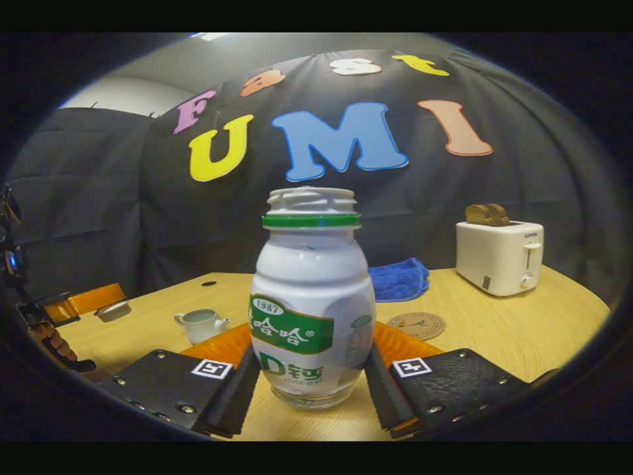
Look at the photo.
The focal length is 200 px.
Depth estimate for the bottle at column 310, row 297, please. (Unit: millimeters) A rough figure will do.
74 millimeters
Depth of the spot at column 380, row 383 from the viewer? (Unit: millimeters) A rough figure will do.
65 millimeters
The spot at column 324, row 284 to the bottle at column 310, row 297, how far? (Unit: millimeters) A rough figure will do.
8 millimeters
